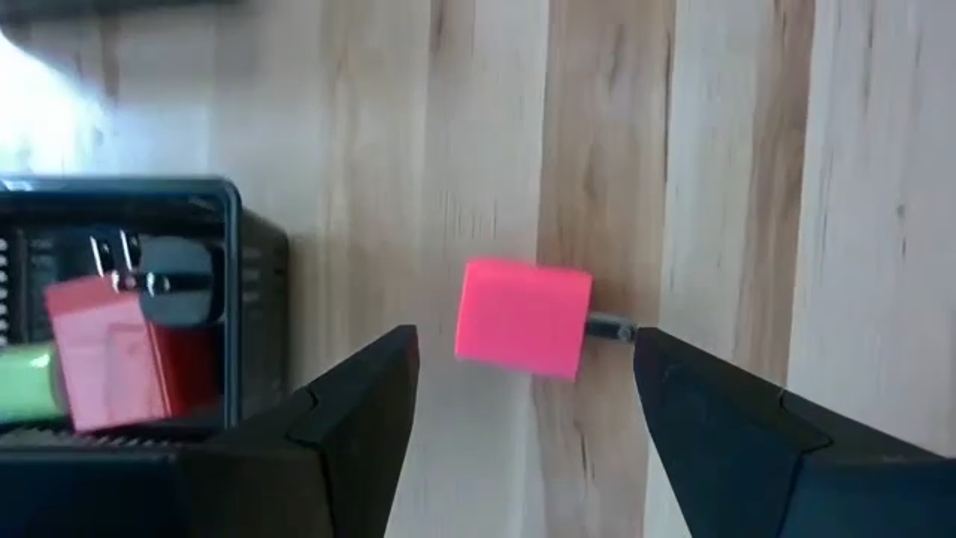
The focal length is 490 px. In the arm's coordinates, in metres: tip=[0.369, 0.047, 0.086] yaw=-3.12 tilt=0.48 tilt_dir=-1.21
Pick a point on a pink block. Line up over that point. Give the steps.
Pink block: at (523, 313)
Spot straight below the gripper: (536, 348)
Gap right in the image ≈ -0.004 m
Gap up in the image ≈ 0.011 m
Image right, in the arm's axes = (cos(yaw), sin(yaw)) = (cos(-3.12), sin(-3.12)) = (-1.000, -0.022)
Image up, in the arm's axes = (-sin(yaw), cos(yaw)) = (0.022, -1.000)
Move = gap right × image right + gap up × image up = -0.004 × (-1.000, -0.022) + 0.011 × (0.022, -1.000) = (0.004, -0.011) m
Target = tip + move = (0.369, 0.047) + (0.004, -0.011) = (0.373, 0.036) m
Distance to move = √(0.004² + (-0.011)²) = 0.012 m
Lined up already (within 0.02 m)? 0.012 < 0.02, so yes
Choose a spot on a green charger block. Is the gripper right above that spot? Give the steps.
Green charger block: at (32, 398)
Spot straight below the gripper: (536, 348)
Gap right in the image ≈ -0.191 m
Gap up in the image ≈ -0.019 m
Image right, in the arm's axes = (cos(yaw), sin(yaw)) = (cos(-3.12), sin(-3.12)) = (-1.000, -0.022)
Image up, in the arm's axes = (-sin(yaw), cos(yaw)) = (0.022, -1.000)
Move = gap right × image right + gap up × image up = -0.191 × (-1.000, -0.022) + (-0.019) × (0.022, -1.000) = (0.191, 0.023) m
Target = tip + move = (0.369, 0.047) + (0.191, 0.023) = (0.560, 0.070) m
Distance to move = √(0.191² + 0.023²) = 0.192 m
Lined up (within 0.02 m)? 0.192 ≥ 0.02, so no
